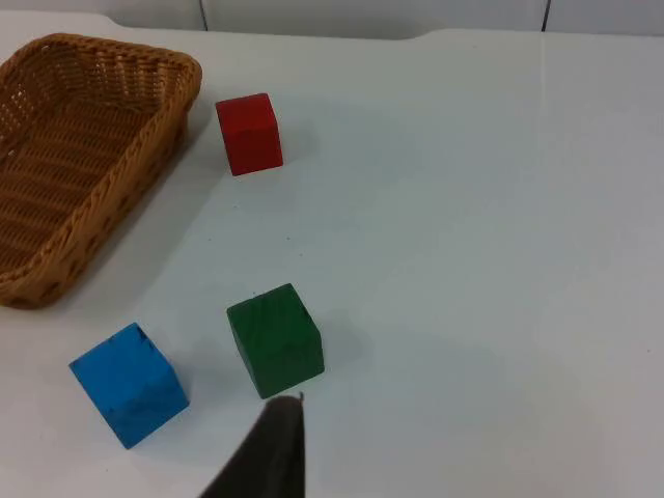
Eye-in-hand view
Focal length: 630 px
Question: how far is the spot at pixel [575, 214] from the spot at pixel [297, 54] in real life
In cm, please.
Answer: Looks like 35.8 centimetres.

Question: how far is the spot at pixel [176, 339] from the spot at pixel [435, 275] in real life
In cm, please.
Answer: Looks like 20.4 centimetres.

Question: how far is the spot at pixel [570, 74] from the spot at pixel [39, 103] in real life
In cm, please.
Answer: Looks like 53.5 centimetres.

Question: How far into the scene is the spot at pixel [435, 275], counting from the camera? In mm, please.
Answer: About 498 millimetres from the camera.

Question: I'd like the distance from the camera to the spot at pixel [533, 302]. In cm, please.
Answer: Maybe 47.6 centimetres.

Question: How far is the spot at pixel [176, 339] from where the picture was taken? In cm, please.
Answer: Looks like 47.4 centimetres.

